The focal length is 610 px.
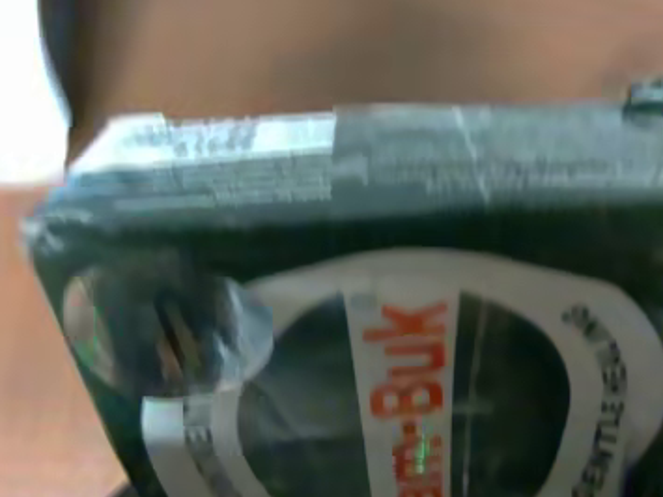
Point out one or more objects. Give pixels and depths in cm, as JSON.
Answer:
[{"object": "dark green shrink-wrapped box", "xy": [411, 346], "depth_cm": 5.7}]

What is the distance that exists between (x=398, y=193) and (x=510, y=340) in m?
0.018

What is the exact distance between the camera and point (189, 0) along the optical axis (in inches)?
9.63

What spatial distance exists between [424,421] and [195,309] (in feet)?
0.084

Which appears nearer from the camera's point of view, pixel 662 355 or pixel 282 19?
pixel 662 355

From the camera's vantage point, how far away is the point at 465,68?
0.854ft

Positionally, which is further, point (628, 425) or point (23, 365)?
point (23, 365)

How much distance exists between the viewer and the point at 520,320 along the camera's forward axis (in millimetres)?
55

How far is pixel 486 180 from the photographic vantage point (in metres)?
0.053

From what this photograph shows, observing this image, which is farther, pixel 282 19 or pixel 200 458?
pixel 282 19

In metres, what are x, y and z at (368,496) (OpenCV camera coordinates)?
(0.004, 0.027, 0.066)

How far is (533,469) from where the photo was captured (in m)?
0.063

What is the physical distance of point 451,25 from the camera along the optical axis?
264 millimetres

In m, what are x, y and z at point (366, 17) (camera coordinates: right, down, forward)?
(0.016, -0.098, 0.257)

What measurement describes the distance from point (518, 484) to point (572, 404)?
1.2 cm

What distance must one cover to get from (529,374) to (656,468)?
2.0 cm

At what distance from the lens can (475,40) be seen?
26.4 cm

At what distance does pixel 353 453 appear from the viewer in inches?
2.51
